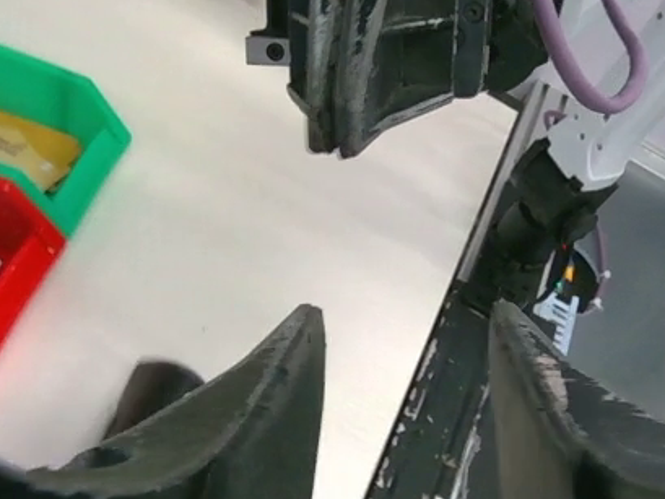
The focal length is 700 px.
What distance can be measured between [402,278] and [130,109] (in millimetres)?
305

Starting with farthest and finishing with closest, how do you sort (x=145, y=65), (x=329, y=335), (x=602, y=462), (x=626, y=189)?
1. (x=626, y=189)
2. (x=145, y=65)
3. (x=329, y=335)
4. (x=602, y=462)

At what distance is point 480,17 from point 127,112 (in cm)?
53.0

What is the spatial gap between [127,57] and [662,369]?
2.078ft

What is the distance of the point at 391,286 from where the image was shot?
2.168 ft

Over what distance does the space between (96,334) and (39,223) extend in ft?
0.301

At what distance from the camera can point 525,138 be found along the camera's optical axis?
0.847m

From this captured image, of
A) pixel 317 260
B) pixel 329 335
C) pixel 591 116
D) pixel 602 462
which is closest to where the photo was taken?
pixel 602 462

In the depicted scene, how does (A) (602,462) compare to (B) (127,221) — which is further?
(B) (127,221)

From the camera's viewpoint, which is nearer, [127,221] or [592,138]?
[592,138]

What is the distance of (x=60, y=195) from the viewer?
22.18 inches

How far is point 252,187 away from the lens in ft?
2.232

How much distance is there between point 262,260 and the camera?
637 millimetres

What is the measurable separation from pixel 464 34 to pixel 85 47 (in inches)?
23.23

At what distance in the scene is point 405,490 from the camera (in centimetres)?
55.3

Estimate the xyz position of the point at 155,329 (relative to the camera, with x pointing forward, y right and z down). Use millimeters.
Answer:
(570, -136, 62)

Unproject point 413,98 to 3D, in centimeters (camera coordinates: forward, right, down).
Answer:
(21.6, 2.6, -4.7)

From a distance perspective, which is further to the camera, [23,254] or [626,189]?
[626,189]

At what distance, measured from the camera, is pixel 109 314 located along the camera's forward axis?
1.861ft

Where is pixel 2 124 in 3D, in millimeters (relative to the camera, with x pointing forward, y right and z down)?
(619, -274, -105)

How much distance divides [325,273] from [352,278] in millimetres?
26

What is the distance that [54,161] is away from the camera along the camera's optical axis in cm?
61.2

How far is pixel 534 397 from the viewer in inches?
3.53
